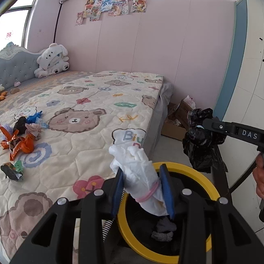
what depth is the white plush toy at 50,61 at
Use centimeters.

It's 153.4 cm away.

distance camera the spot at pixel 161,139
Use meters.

Around 1.383 m.

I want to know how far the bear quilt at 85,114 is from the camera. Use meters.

Its depth is about 0.485 m.

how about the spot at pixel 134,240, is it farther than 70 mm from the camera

Yes

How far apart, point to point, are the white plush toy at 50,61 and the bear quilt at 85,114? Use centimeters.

roughly 196.1 cm

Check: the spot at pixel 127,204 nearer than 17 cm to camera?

No

